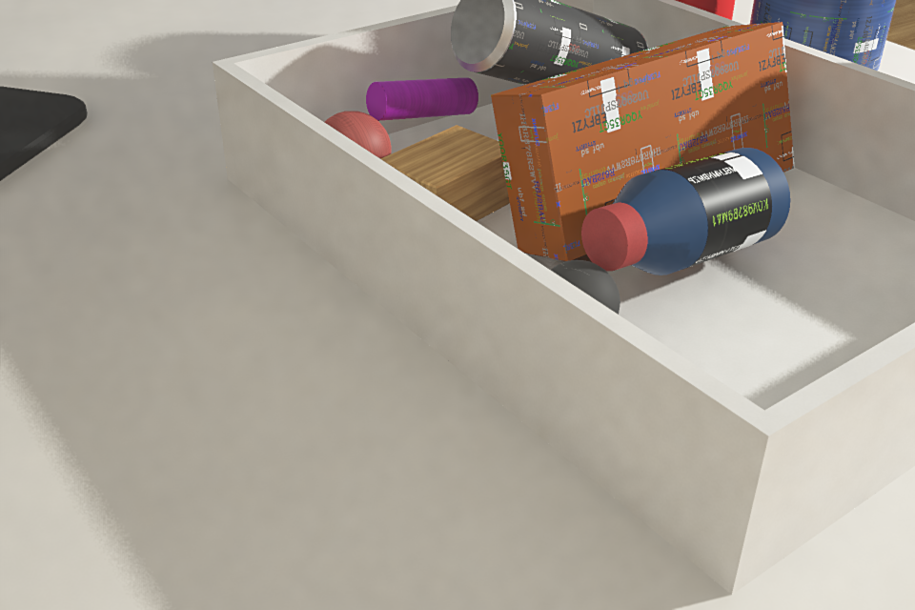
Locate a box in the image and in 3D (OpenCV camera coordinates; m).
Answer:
(637, 126), at (0.094, -0.093, 0.537)

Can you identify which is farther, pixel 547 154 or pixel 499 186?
pixel 499 186

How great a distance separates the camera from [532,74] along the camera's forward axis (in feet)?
2.012

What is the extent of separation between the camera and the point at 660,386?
0.362 m

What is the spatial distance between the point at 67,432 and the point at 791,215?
15.92 inches

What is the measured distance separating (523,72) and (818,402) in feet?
1.074

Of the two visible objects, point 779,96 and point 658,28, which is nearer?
point 779,96

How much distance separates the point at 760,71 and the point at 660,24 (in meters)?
0.130

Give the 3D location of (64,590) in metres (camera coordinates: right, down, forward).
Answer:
(-0.140, 0.102, 0.368)

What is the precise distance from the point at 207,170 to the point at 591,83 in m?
0.259

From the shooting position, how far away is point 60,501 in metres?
0.404

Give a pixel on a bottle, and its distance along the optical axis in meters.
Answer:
(689, 213), 0.476 meters

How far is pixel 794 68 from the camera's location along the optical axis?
620 mm

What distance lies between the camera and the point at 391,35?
0.646 m

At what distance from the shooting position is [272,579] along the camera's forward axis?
373 millimetres

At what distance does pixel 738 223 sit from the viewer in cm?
49.7

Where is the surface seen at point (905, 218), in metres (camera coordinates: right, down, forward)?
(0.257, -0.050, 0.591)

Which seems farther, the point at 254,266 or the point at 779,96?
the point at 779,96

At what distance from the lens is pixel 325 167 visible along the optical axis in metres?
0.518
